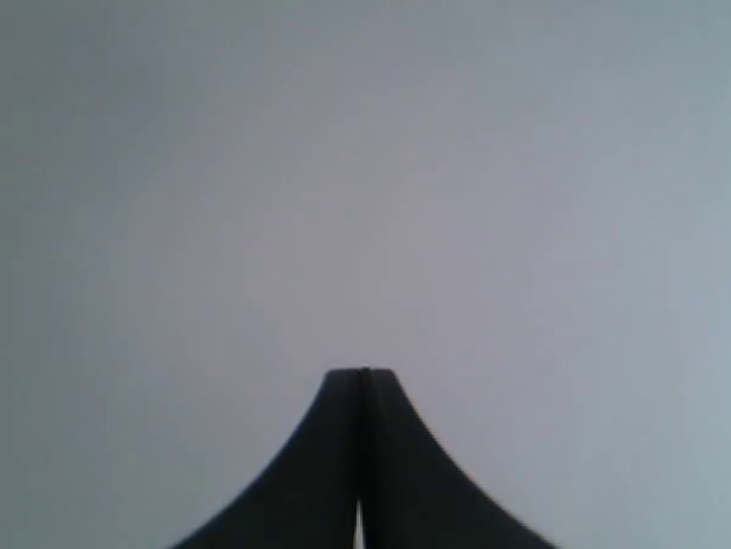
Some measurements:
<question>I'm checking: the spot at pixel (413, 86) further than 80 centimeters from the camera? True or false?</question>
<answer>False</answer>
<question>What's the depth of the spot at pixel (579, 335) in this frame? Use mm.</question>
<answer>About 355 millimeters</answer>
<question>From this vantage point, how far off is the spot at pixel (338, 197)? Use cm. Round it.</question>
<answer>About 35 centimeters</answer>
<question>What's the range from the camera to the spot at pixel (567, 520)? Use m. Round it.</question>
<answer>About 0.35 meters</answer>
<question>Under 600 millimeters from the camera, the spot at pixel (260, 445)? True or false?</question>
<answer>True</answer>
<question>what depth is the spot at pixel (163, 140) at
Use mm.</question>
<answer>About 355 millimeters</answer>
